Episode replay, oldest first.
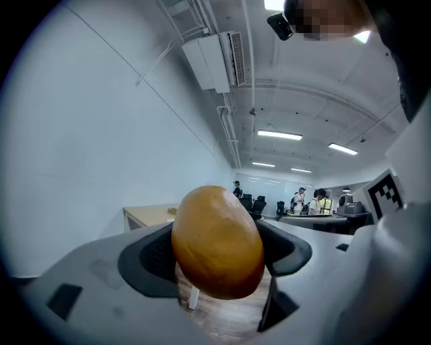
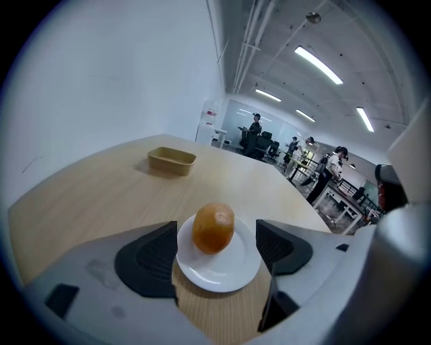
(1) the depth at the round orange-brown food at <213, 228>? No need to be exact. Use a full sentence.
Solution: The round orange-brown food at <213, 228> lies at roughly 13 cm from the camera.
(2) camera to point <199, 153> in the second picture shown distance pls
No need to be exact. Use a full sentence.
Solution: Point <199, 153> in the second picture shown appears at a camera distance of 55 cm.
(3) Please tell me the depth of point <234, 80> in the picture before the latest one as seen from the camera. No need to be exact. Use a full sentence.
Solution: The camera's distance to point <234, 80> in the picture before the latest one comes out to 124 cm.
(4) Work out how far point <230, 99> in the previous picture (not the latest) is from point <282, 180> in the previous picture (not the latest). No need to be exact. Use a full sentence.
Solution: The real-world distance between point <230, 99> in the previous picture (not the latest) and point <282, 180> in the previous picture (not the latest) is approximately 470 cm.
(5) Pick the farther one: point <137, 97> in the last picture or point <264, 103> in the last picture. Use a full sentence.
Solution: Seen from the camera, of point <137, 97> in the last picture and point <264, 103> in the last picture the further one is point <264, 103> in the last picture.
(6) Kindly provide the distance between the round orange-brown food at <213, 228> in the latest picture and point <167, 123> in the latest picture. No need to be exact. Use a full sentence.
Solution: The estimated distance from point <167, 123> in the latest picture to the round orange-brown food at <213, 228> in the latest picture is 91 cm.
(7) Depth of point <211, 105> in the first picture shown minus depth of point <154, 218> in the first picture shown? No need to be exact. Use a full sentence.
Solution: Behind point <154, 218> in the first picture shown, at a greater camera distance, sits point <211, 105> in the first picture shown, by 142 cm.
